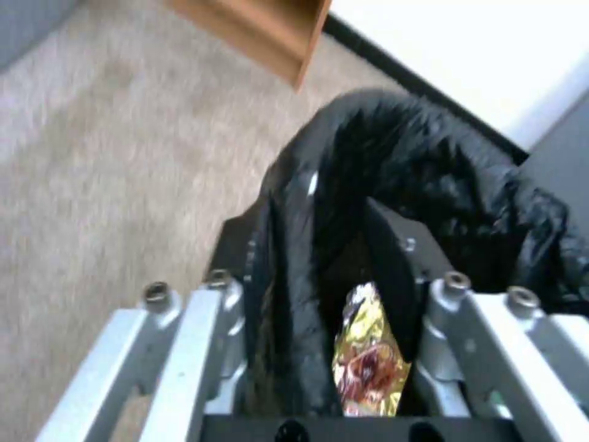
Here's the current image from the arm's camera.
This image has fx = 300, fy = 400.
- How far is the spot at [191, 171] from me, looking through this camera, in centimetres?
- 45.4 cm
- How far is it from the gold foil wrapper at [368, 355] over to the spot at [128, 41], in centimetres?
- 54.8 cm
- Depth reading at the gold foil wrapper at [368, 355], in centimetres?
- 30.7 cm
